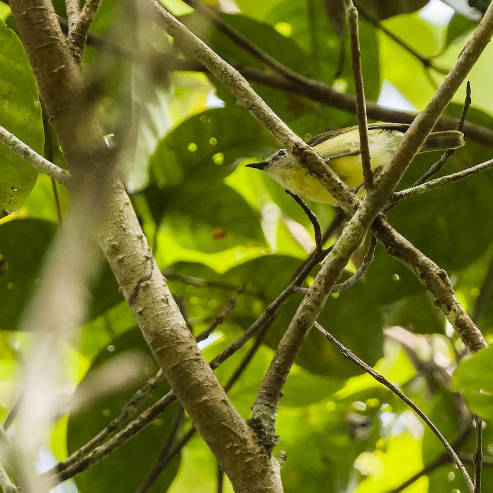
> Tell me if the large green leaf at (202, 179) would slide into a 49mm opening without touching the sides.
No.
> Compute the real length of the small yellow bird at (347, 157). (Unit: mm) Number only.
107
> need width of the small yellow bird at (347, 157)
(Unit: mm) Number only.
34
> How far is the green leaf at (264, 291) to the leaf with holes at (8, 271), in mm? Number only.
116
